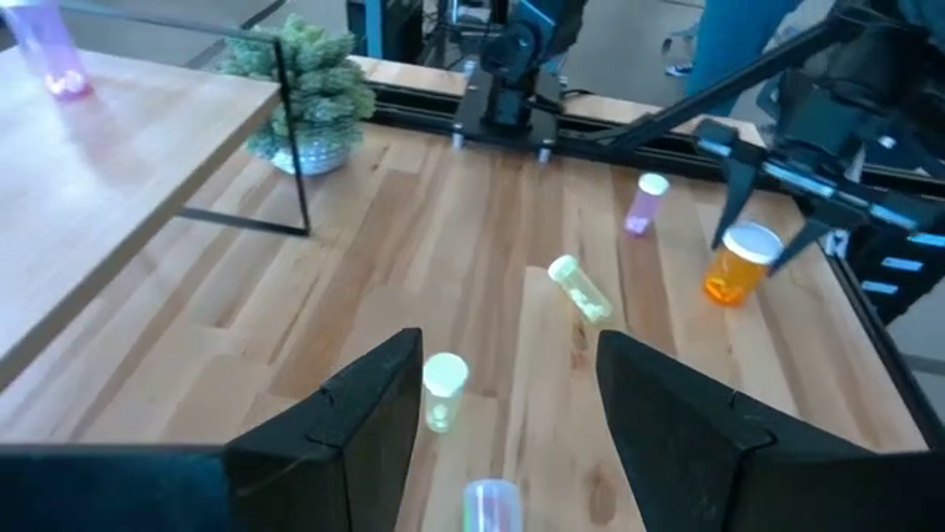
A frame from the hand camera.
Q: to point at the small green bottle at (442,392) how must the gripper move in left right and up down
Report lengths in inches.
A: Translate 1.2 inches to the left and 4.3 inches down.
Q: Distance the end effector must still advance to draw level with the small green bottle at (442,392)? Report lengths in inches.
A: Roughly 5.8 inches ahead of the tips.
